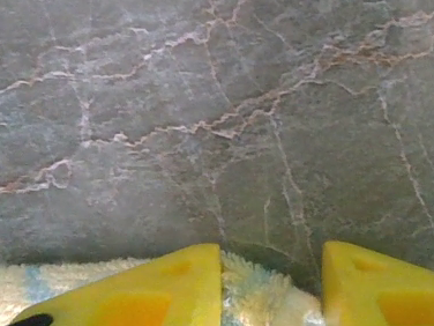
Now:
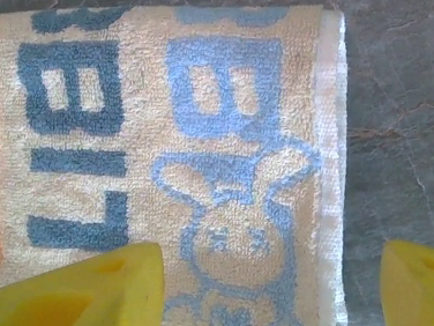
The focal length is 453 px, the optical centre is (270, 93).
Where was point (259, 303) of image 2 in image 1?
out of view
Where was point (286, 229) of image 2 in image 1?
out of view
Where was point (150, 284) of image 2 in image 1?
on the gripper
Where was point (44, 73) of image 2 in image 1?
out of view
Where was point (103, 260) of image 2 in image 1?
on the gripper
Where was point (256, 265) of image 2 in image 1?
out of view
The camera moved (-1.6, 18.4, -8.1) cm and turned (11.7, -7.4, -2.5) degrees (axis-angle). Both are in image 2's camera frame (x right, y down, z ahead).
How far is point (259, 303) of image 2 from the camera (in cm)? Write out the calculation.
In image 1: out of view, so can't triangulate
Depth ≈ 14.8 cm
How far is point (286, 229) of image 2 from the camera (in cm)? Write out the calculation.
In image 1: out of view, so can't triangulate
Depth ≈ 14.5 cm
